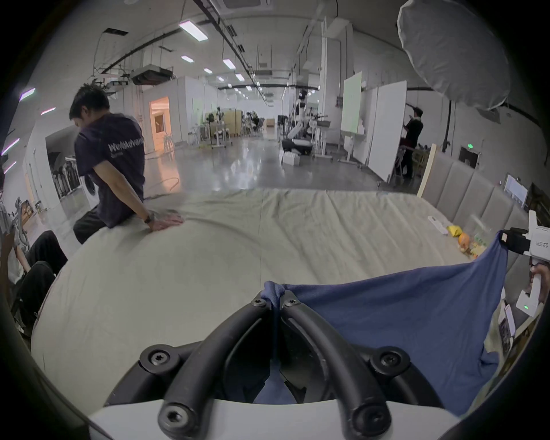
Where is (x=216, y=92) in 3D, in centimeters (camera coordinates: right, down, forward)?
(-254.3, -555.0, 536.7)

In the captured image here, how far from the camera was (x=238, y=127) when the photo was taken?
18.559 feet

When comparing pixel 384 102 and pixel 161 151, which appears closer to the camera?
pixel 384 102

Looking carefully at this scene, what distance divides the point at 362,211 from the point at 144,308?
0.836 m

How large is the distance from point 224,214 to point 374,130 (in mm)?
3360

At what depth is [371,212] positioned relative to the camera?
64.6cm

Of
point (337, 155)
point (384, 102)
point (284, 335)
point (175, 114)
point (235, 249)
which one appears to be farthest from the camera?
point (175, 114)

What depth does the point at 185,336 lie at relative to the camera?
9.58 inches

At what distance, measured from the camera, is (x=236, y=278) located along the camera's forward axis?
378 mm

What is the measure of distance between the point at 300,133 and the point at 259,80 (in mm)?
4127

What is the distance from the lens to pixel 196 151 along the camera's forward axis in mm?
4282

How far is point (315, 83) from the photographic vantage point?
486.0 centimetres

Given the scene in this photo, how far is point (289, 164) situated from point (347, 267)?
2.788 meters

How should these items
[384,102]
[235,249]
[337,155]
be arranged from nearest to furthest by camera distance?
[235,249] < [384,102] < [337,155]

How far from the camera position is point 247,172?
2639 mm

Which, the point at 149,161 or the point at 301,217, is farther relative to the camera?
the point at 149,161

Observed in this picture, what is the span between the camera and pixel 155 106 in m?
4.356

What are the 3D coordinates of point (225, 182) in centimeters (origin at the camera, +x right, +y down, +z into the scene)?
(-73.8, -55.8, 229.7)

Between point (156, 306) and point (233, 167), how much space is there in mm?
2933

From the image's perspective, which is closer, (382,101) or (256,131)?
(382,101)

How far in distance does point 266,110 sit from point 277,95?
0.781m

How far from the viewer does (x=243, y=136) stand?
5901 millimetres

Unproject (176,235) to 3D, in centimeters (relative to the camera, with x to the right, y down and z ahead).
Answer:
(-34.9, 5.4, 50.5)
